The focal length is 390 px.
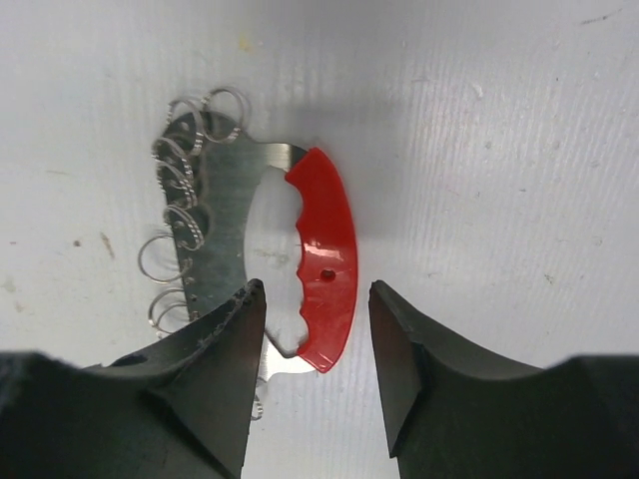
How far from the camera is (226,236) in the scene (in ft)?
0.613

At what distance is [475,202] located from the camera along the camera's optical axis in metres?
0.172

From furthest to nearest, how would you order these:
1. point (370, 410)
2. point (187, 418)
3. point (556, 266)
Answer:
point (370, 410) > point (556, 266) > point (187, 418)

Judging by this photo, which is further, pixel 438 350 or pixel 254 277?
pixel 254 277

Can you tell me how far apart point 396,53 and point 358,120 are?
2.9cm

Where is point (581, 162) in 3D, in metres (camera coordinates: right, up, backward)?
(0.109, 0.034, -0.162)

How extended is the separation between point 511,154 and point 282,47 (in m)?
0.105

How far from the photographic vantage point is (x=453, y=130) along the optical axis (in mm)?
161

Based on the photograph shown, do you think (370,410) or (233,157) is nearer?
(233,157)

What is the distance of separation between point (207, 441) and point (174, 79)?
14.4cm

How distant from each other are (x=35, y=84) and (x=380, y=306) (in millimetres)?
174

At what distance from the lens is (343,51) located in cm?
15.3

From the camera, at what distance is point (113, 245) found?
19.5cm

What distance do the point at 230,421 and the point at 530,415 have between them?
2.79 inches

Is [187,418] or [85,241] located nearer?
[187,418]

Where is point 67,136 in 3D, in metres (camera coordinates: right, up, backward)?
(-0.115, 0.048, -0.175)

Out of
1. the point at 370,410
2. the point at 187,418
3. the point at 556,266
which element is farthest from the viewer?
the point at 370,410

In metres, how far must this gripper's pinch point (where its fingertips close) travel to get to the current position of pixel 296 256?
0.043

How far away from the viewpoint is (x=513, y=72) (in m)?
0.151

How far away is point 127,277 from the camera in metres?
0.201

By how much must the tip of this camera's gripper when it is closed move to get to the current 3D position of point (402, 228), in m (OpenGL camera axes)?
(0.039, 0.024, -0.030)

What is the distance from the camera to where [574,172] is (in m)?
0.163

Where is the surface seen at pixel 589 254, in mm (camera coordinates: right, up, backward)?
(123, -6, -177)

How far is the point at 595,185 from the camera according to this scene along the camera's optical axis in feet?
0.540

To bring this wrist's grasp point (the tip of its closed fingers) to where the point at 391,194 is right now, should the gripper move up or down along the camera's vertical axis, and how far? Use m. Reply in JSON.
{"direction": "up", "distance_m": 0.039}

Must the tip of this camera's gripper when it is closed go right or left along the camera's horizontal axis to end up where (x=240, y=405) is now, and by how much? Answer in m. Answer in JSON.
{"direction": "left", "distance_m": 0.020}

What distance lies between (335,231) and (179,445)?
0.125m
